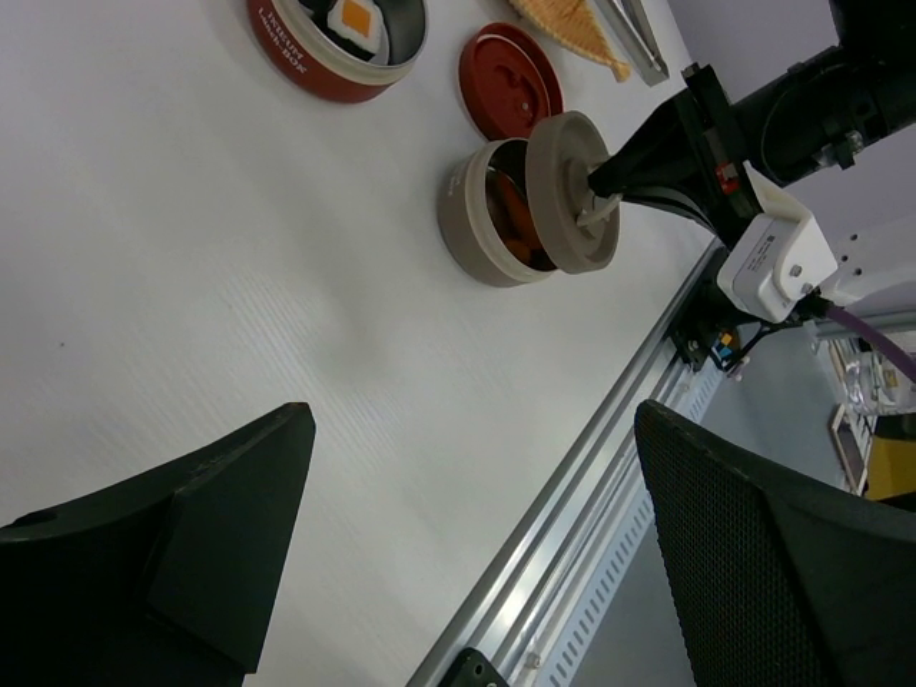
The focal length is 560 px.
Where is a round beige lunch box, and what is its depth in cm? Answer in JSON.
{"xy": [541, 189], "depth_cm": 37.2}
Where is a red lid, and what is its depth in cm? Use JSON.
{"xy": [510, 86], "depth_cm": 51.7}
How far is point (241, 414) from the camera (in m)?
0.331
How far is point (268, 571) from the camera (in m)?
0.119
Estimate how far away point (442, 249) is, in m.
0.446
